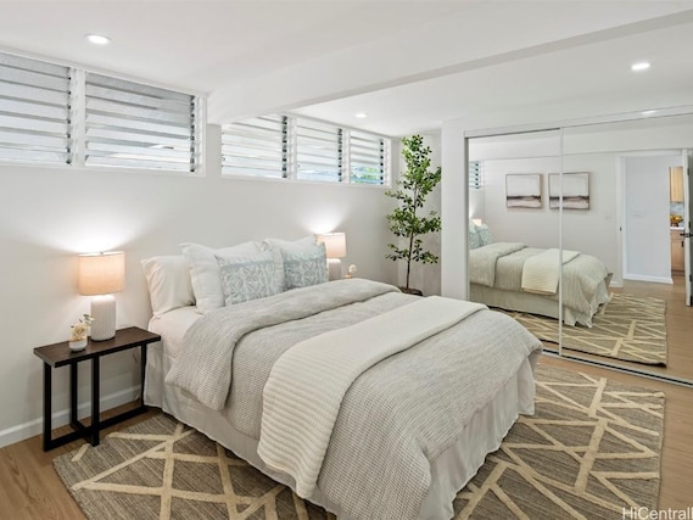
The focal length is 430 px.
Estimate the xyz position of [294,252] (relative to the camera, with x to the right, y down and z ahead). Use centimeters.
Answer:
(-44, -6, 352)

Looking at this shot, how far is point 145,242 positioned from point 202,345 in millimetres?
1194

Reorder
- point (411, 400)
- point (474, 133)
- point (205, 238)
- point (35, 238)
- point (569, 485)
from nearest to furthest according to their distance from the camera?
point (411, 400), point (569, 485), point (35, 238), point (205, 238), point (474, 133)

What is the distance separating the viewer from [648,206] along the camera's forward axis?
361 centimetres

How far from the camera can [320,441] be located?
1.71 meters

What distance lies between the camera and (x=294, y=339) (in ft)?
7.34

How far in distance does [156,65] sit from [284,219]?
1782 millimetres

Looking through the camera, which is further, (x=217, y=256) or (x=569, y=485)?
(x=217, y=256)

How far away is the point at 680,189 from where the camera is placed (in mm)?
3406

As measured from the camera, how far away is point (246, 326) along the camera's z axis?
92.4 inches

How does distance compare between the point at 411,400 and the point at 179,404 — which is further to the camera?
the point at 179,404

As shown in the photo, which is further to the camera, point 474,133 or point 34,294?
point 474,133

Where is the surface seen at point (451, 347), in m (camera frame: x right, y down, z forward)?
(0.54, 0.45, 2.22)

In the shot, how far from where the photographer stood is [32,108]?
263 cm

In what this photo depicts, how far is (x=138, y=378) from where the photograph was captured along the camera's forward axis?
3.14 metres

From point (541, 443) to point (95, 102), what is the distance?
11.9ft

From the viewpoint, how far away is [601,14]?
1832mm

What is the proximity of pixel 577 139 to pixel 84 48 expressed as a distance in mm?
3839

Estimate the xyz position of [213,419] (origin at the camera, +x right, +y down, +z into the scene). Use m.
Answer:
(-0.78, 0.94, 2.48)

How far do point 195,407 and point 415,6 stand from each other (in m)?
2.56

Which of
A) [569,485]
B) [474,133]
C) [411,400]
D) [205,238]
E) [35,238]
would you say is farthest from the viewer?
[474,133]

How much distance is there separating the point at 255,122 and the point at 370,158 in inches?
72.4

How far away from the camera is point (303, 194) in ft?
14.5
